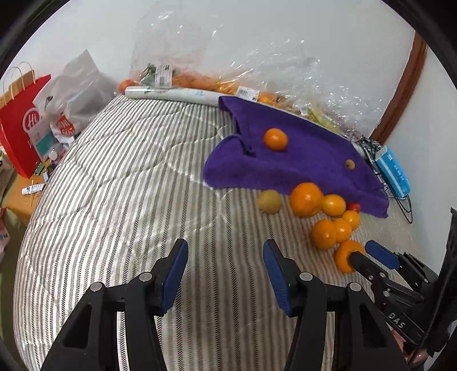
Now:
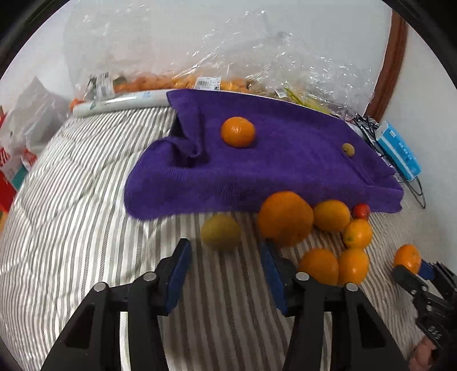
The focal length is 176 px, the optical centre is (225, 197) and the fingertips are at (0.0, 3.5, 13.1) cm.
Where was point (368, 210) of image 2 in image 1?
[359, 207]
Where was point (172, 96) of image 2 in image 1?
[226, 102]
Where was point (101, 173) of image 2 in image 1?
[171, 149]
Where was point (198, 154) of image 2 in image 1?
[252, 150]
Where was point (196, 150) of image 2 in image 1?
[251, 147]
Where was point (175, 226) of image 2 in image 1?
[238, 194]
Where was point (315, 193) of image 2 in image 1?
[325, 188]
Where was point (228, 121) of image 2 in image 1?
[270, 130]
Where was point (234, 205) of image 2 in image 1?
[274, 188]
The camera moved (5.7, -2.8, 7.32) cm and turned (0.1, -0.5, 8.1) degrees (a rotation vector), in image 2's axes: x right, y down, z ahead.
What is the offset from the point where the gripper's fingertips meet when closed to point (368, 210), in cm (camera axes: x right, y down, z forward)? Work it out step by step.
In image 1: (359, 207)
Lens distortion: too large to triangulate
Depth by eye ≈ 15.3 cm
Right of the camera ≈ 16.4 cm
Down from the camera ≈ 1.4 cm
From the fingertips = (right, down, depth) - fingertips = (16.4, 1.4, 15.3) - (0.0, 3.5, 13.1) = (16.4, -2.1, 2.2) cm
If I closed now, would that point be between the fingertips? no
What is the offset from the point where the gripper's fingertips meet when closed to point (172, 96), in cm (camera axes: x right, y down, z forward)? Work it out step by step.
In image 1: (226, 102)
Lens distortion: too large to triangulate
Depth by eye ≈ 21.4 cm
Right of the camera ≈ -7.6 cm
Down from the camera ≈ -14.5 cm
From the fingertips = (right, down, depth) - fingertips = (-7.6, -14.5, 21.4) - (0.0, 3.5, 13.1) = (-7.6, -18.0, 8.3) cm
If I closed now, would that point be between the fingertips? no
